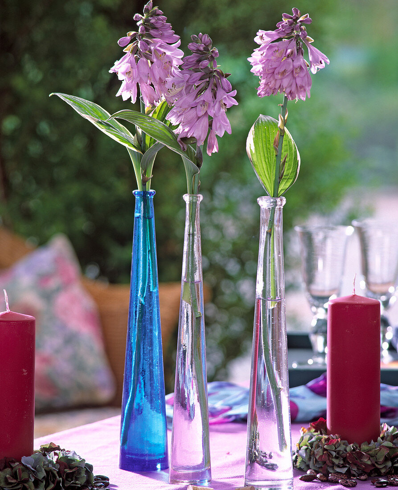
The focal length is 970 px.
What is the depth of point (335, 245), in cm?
136.2
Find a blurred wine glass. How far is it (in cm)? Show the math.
Location: (322, 276)
Endpoints: (317, 362), (324, 226)
Size in pixels = √((324 − 317)² + (362 − 226)²) = 136 px
True size ≈ 19.4 cm
Distance from the camera = focal length × true size / size in pixels = 970 × 19.4 / 136 = 138.4 cm
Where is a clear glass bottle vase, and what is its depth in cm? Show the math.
Location: (190, 364)
Endpoints: (190, 482), (192, 194)
Size in pixels = √((192 − 190)² + (482 − 194)²) = 288 px
True size ≈ 31.1 cm
Distance from the camera = focal length × true size / size in pixels = 970 × 31.1 / 288 = 104.7 cm
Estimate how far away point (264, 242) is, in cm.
102.7
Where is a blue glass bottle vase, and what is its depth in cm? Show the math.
Location: (144, 353)
Endpoints: (142, 471), (144, 190)
Size in pixels = √((144 − 142)² + (471 − 190)²) = 281 px
True size ≈ 31.5 cm
Distance from the camera = focal length × true size / size in pixels = 970 × 31.5 / 281 = 108.7 cm
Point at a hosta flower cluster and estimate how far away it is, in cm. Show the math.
Location: (200, 95)
Endpoints: (199, 34), (208, 153)
Size in pixels = √((208 − 199)² + (153 − 34)²) = 119 px
True size ≈ 12.5 cm
Distance from the camera = focal length × true size / size in pixels = 970 × 12.5 / 119 = 101.9 cm
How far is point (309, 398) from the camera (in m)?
1.31
